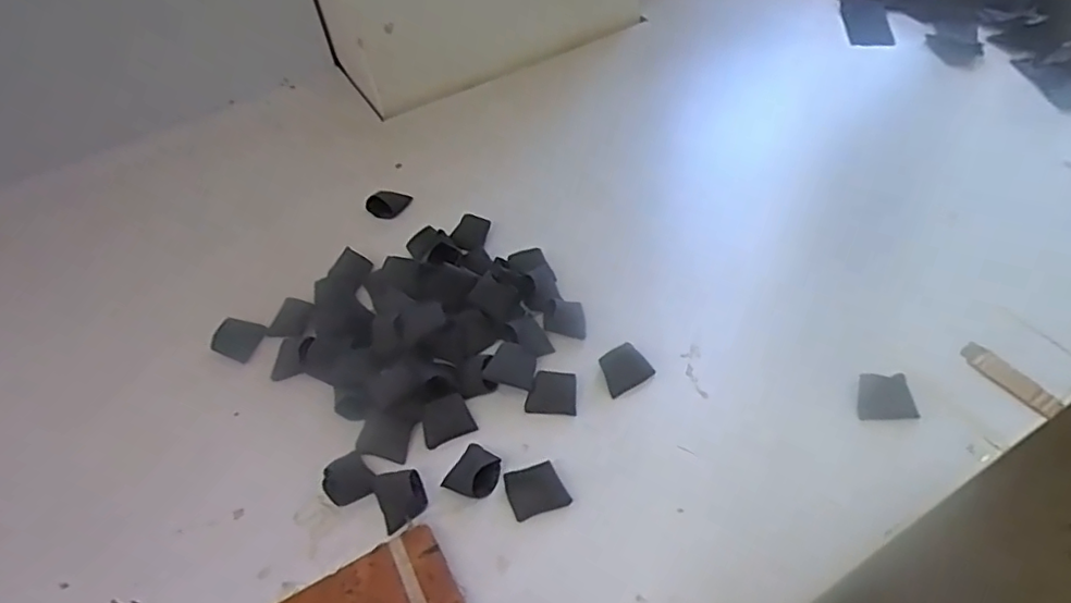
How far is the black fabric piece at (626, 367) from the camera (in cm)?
54.9
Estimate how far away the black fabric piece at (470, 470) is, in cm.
49.9
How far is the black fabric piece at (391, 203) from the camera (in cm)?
71.2
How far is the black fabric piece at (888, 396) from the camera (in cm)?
51.2
